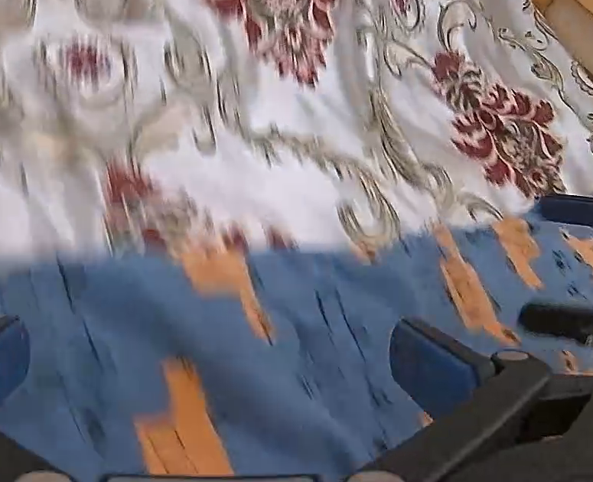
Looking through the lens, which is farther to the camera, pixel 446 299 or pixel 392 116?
pixel 392 116

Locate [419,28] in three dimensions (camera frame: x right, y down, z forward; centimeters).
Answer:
(13.7, -22.1, 56.5)

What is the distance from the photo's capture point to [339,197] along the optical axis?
15.41 inches

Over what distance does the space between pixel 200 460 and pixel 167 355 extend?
4.9 cm

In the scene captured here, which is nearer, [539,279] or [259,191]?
[259,191]

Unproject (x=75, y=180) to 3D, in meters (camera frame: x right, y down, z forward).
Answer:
(-0.120, -0.032, 0.291)

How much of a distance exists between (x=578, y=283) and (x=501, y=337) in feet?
0.415

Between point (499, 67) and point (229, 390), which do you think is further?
point (499, 67)

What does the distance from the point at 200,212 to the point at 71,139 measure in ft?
0.289

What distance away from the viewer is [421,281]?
0.366 m

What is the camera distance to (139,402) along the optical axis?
0.754ft

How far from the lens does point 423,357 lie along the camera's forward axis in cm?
11.8

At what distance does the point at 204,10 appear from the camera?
1.318ft

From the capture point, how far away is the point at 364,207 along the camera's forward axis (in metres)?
0.395

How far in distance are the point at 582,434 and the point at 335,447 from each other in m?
0.207

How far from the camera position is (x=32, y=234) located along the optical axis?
256mm

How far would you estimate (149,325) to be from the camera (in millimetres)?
236

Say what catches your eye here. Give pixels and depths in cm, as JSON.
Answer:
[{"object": "bedspread", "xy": [21, 21], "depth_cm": 33.0}, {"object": "pants", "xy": [126, 342], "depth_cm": 23.0}]
